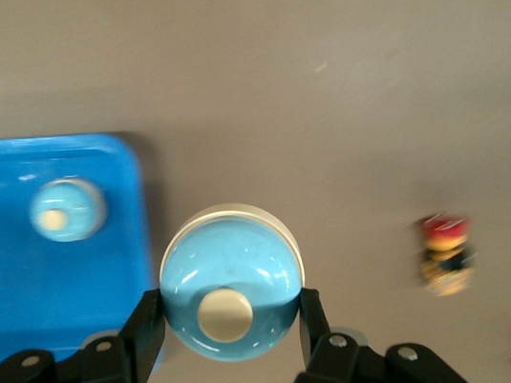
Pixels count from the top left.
width check, the bell vs 1in: is it wider
Answer:
Yes.
